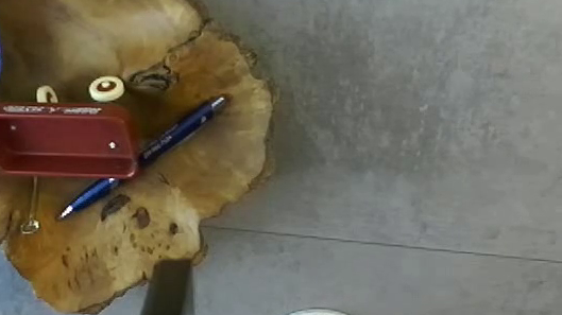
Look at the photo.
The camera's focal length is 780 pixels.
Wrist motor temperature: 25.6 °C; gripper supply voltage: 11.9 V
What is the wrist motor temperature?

25.6 °C

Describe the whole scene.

A slab of natural wood with an irregular edge lies on a grey surface. On the left, a red toy wagon with pale wheels and a blue pen rest on the wood. Most of the right side is bare grey surface with a thin dark line running across it.

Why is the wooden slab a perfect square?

It isn't square; the wooden slab has an irregular, wavy edge.

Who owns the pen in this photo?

The photo can't tell us who owns the pen.

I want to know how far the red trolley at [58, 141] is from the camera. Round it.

Estimated at 49cm.

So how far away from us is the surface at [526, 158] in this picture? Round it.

It's about 56cm away.

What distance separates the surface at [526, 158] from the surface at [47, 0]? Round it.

Roughly 34cm.

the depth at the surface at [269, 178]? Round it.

It's about 56cm away.

